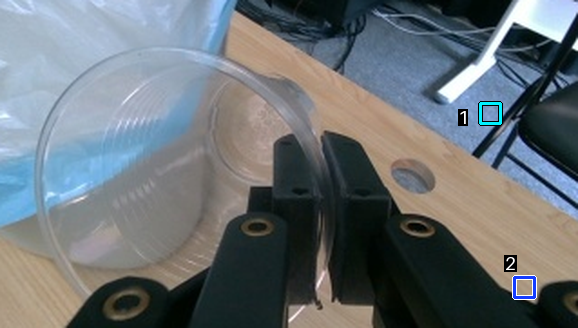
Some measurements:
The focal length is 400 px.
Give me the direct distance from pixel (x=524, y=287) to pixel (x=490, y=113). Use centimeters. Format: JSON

{"value_cm": 137.6}

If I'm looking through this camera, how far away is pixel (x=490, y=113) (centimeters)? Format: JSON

{"value_cm": 157.3}

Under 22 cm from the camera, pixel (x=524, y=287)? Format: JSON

{"value": false}

